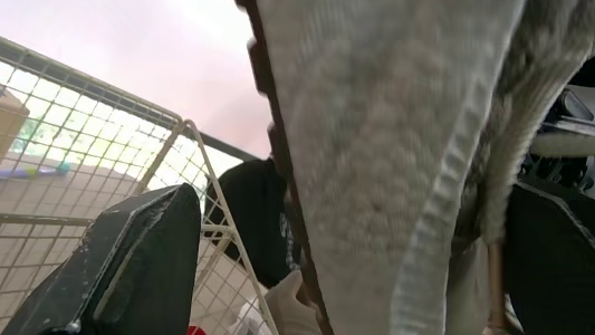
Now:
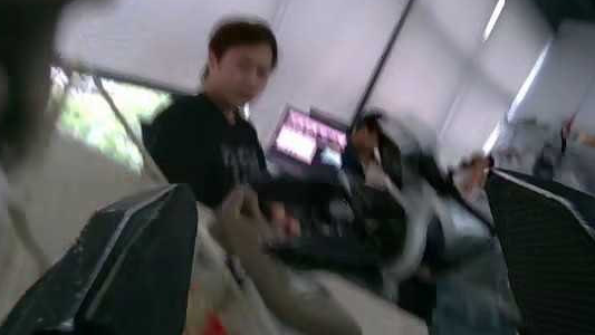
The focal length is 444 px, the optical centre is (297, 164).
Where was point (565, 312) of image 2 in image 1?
on the gripper
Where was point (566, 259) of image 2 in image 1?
on the gripper
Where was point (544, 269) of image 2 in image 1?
on the gripper
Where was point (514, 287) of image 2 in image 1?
on the gripper
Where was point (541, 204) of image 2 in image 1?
on the gripper
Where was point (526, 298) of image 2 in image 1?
on the gripper
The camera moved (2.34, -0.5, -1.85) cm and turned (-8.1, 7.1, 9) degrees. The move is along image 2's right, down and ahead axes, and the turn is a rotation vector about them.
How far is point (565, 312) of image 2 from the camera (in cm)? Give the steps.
Match in image 1: it moves with the camera, so can't triangulate
Depth by eye ≈ 7.3 cm
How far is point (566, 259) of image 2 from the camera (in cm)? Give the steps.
Match in image 1: it moves with the camera, so can't triangulate
Depth by eye ≈ 7.3 cm
